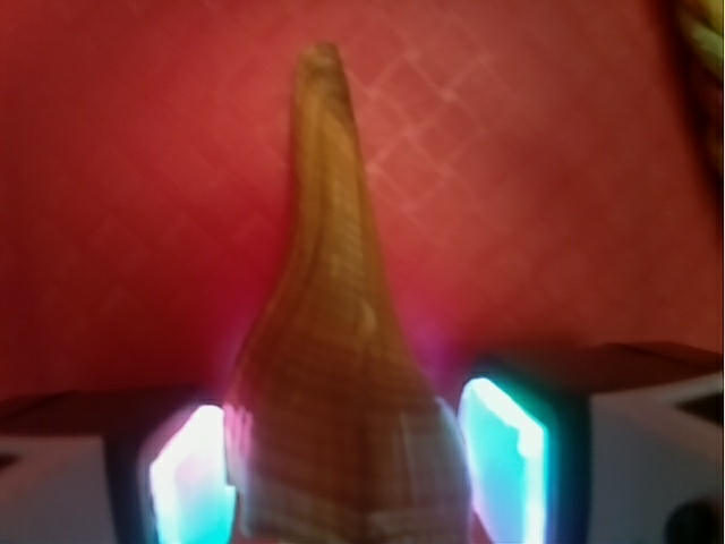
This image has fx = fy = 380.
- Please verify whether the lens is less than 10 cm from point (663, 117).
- yes
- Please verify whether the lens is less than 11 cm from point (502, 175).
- yes
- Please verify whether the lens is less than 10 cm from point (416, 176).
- yes
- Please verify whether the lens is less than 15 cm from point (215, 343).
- yes
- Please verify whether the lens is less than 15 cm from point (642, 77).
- yes
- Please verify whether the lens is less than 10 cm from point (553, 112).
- yes
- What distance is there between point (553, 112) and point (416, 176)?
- about 2.6 cm
